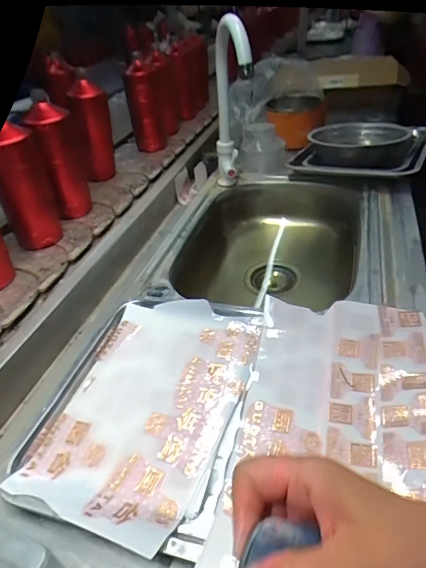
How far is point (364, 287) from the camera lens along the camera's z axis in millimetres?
543

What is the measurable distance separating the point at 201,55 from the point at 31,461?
4.279 ft

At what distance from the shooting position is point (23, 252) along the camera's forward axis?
67.8 centimetres

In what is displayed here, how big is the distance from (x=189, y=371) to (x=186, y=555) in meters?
0.188

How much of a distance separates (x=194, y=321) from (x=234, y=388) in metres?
0.116

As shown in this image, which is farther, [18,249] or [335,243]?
[335,243]

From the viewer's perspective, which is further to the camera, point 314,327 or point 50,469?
point 314,327

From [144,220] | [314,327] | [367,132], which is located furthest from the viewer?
[367,132]

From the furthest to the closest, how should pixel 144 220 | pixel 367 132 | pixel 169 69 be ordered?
1. pixel 169 69
2. pixel 367 132
3. pixel 144 220

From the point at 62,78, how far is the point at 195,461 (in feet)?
3.513

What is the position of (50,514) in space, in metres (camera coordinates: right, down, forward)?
(-0.137, 0.194, 0.334)

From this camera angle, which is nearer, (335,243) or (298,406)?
(298,406)

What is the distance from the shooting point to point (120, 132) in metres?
1.430

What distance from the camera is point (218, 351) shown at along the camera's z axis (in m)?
0.484

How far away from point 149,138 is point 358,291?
0.721 m

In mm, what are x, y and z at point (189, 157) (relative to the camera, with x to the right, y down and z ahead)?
(-54, -298, 931)

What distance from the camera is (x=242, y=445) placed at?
38.5cm

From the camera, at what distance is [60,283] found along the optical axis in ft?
1.990

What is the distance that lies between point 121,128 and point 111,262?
0.938 meters

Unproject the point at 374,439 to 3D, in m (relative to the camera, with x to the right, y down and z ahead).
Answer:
(0.150, 0.145, 0.369)

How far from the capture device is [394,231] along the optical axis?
67.5cm

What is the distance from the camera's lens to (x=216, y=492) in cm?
35.3

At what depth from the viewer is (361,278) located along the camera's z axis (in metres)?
0.566
